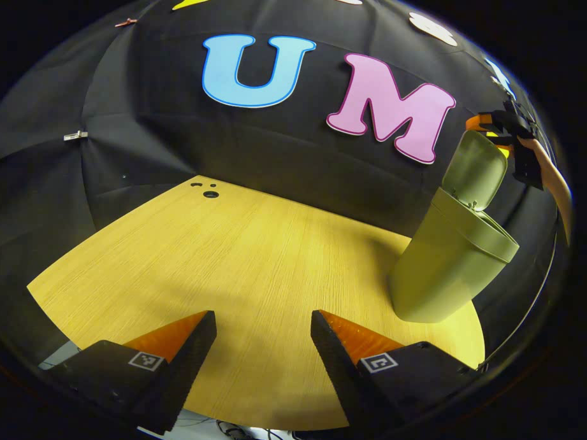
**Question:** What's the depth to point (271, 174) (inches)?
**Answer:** 25.9 inches

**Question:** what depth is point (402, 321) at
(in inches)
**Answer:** 14.3 inches

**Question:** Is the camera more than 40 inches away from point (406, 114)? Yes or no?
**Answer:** no

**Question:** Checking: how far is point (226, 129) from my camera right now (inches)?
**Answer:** 22.1 inches

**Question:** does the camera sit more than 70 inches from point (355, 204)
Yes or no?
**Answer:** no

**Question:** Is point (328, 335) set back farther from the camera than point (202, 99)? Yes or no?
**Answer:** no

